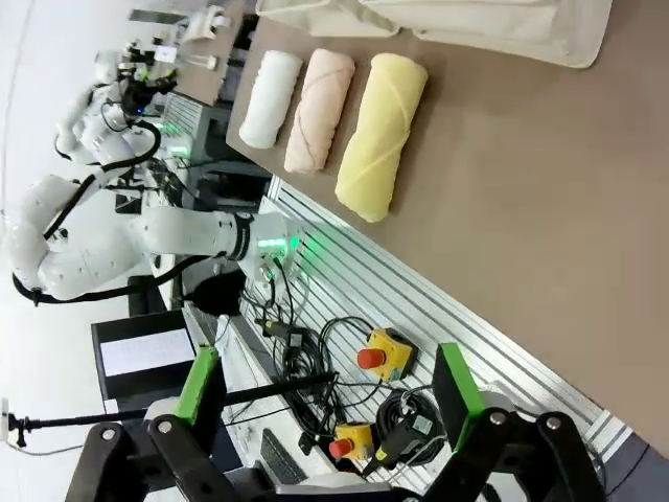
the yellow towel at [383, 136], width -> Approx. 68 mm.
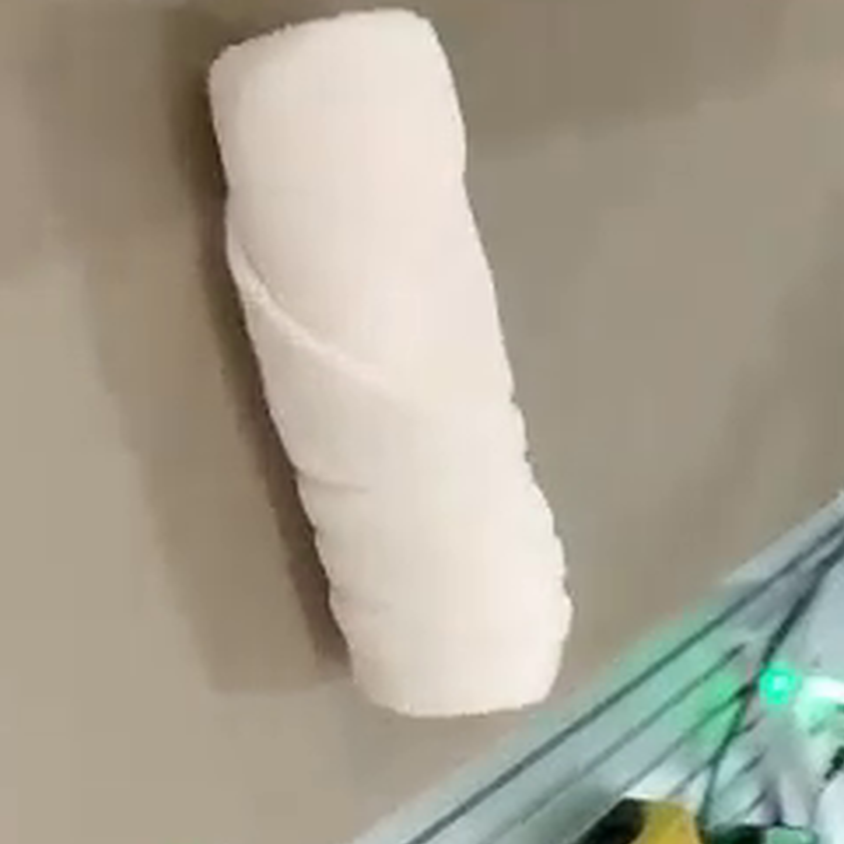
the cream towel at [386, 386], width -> Approx. 73 mm.
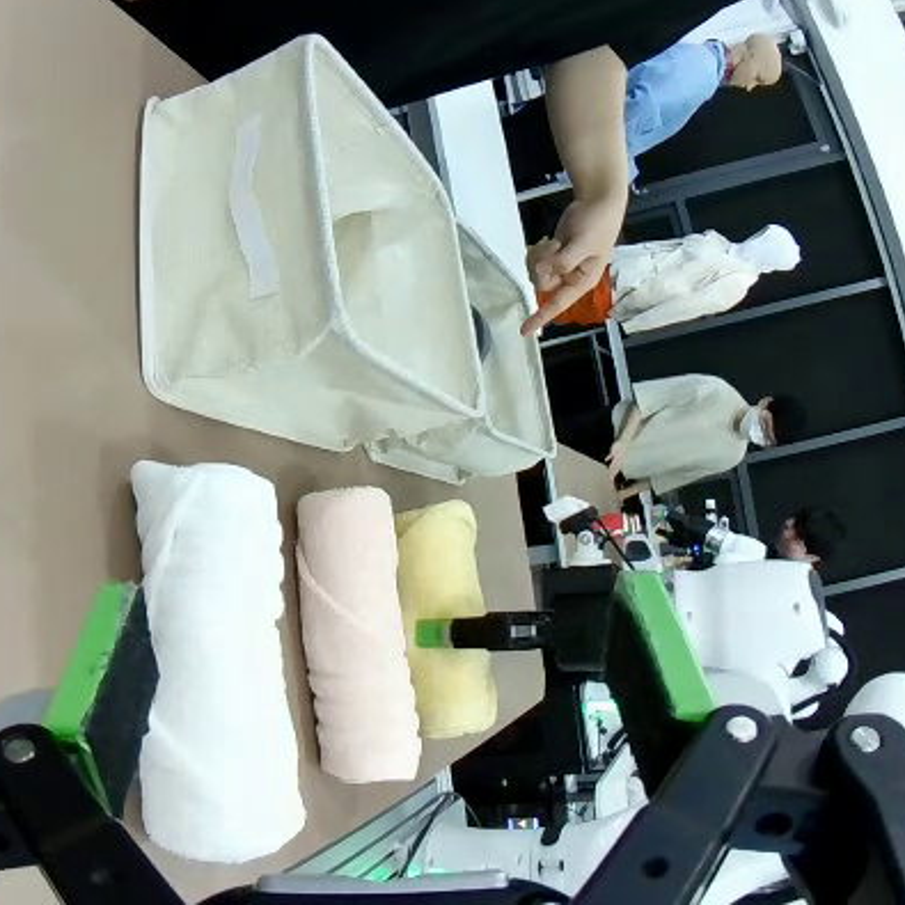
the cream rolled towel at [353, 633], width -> Approx. 74 mm.
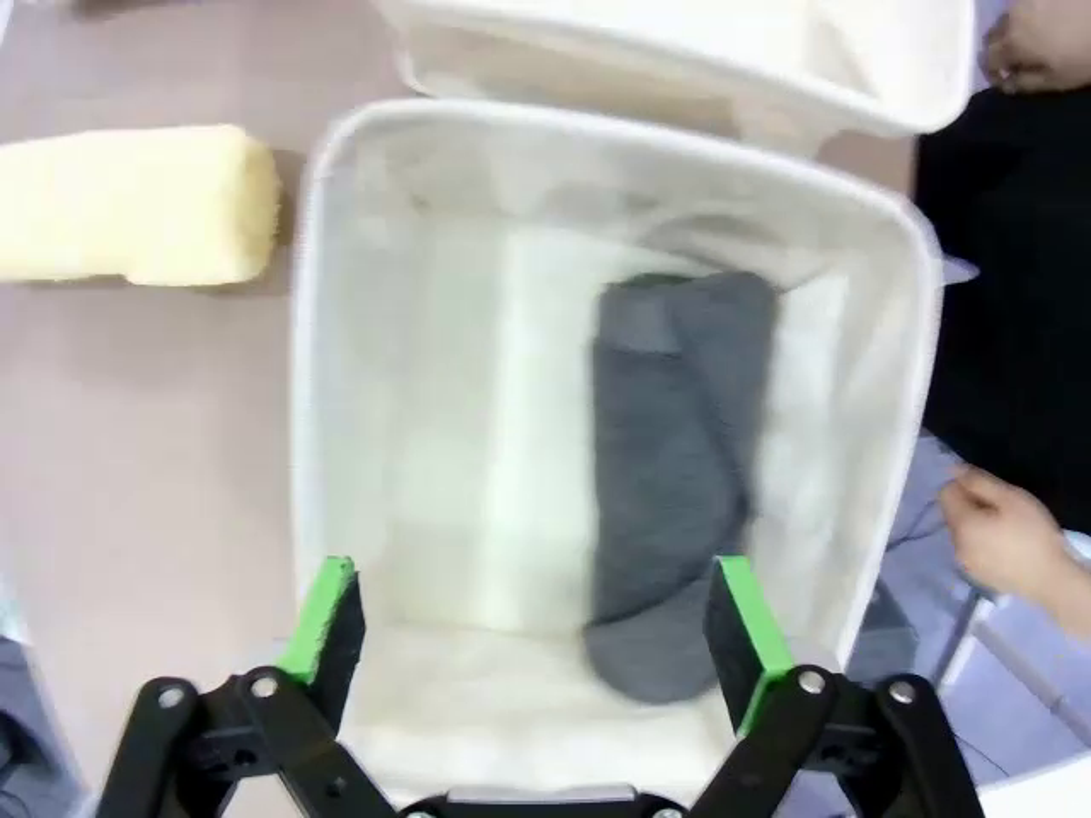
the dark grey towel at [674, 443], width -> Approx. 70 mm.
